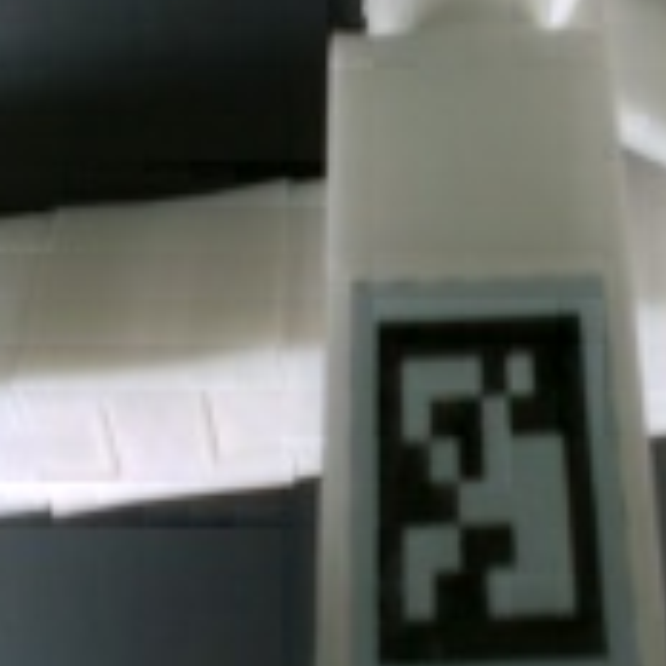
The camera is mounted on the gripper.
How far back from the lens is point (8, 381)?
Point (8, 381) sits about 0.181 metres away.
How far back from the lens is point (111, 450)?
Point (111, 450) sits about 0.182 metres away.
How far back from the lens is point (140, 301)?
Point (140, 301) sits about 0.186 metres away.
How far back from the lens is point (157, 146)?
Point (157, 146) sits about 0.194 metres away.
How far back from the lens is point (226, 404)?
Point (226, 404) sits about 0.177 metres away.
